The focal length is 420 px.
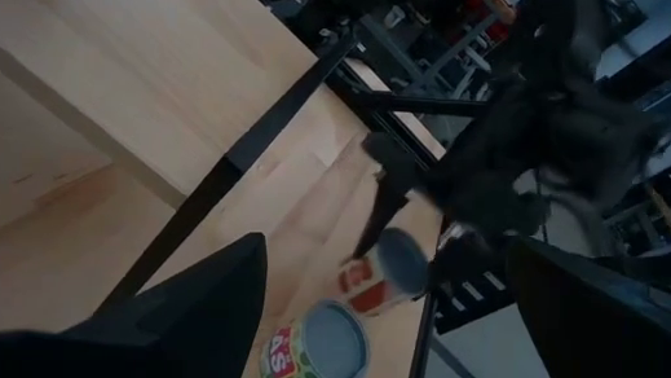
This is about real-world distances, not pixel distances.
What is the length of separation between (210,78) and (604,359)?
22.3 cm

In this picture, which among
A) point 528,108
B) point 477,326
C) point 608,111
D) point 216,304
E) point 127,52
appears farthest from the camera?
point 477,326

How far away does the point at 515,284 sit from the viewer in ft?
0.330

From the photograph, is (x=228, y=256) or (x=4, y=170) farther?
(x=4, y=170)

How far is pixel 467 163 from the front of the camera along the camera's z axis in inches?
13.60

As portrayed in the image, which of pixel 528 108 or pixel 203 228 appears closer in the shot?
pixel 528 108

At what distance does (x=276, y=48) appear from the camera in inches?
11.97

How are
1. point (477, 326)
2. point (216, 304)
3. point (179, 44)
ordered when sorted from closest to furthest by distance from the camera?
point (216, 304) < point (179, 44) < point (477, 326)

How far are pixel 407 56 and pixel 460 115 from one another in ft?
8.212

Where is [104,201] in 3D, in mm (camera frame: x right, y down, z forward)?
(-172, 9, 319)

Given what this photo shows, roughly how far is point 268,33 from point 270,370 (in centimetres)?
25.2

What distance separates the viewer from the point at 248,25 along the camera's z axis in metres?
0.298

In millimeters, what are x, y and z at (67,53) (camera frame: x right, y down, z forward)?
(-115, -58, 183)

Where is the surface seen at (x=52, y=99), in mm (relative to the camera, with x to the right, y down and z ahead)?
(-114, -36, 173)

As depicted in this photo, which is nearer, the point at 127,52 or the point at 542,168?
the point at 127,52

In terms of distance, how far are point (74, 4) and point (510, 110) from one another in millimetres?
307

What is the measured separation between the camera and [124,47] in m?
0.207

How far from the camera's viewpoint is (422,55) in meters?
3.079

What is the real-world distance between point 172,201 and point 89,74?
0.214 ft

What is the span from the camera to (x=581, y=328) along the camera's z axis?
7.6 centimetres

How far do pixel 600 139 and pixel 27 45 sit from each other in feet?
1.125

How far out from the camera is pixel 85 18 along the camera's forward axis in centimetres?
20.1

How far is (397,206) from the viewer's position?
0.348m
